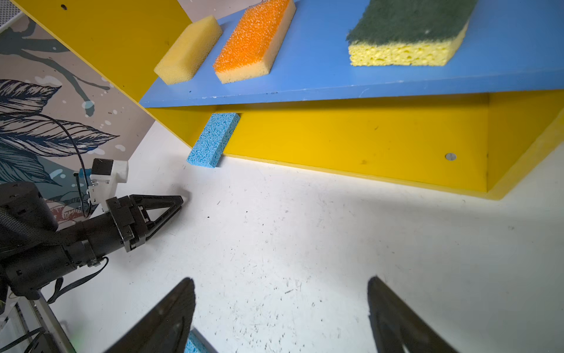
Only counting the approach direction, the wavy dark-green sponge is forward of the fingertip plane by 8.6 centimetres.
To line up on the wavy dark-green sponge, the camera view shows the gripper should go up.
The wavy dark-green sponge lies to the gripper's right.
